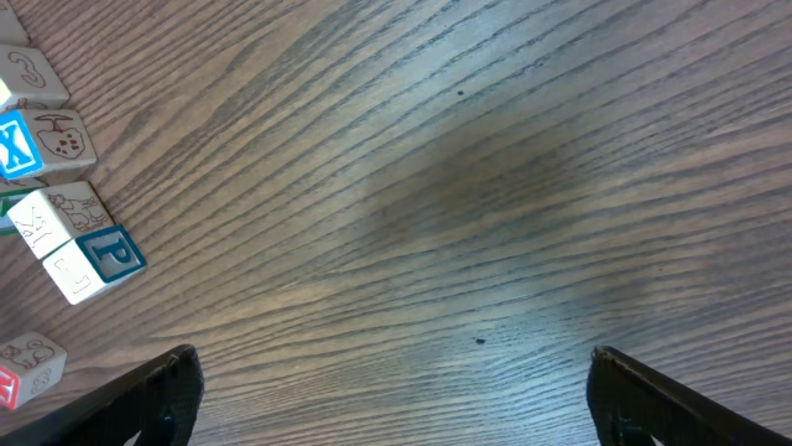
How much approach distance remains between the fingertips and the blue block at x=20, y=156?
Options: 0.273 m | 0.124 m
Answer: 0.124 m
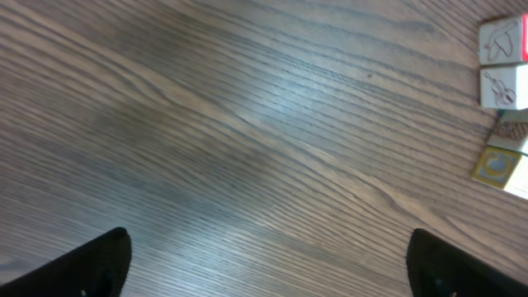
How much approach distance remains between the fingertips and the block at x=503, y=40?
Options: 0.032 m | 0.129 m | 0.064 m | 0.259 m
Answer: 0.129 m
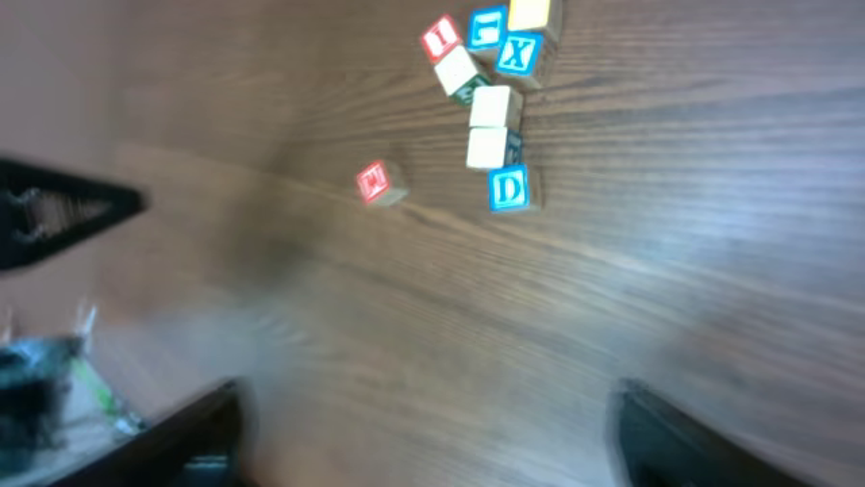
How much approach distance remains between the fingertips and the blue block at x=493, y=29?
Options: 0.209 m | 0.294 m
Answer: 0.294 m
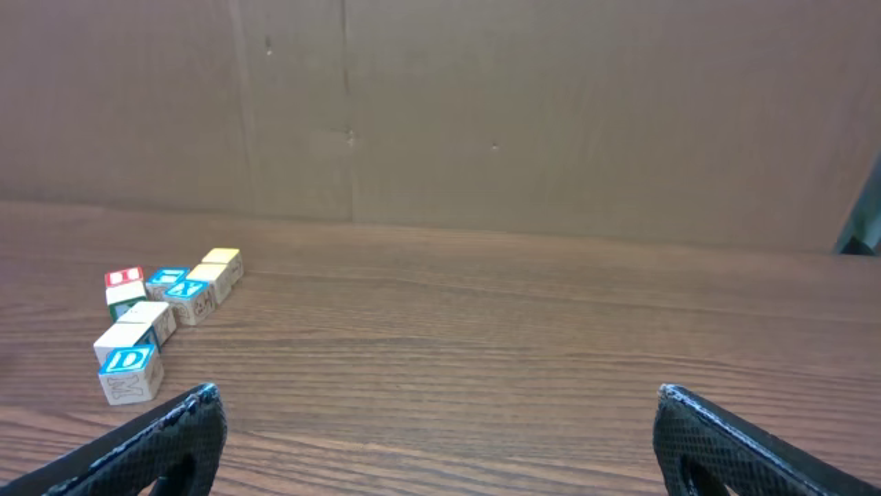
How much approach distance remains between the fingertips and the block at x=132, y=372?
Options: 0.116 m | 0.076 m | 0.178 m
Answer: 0.178 m
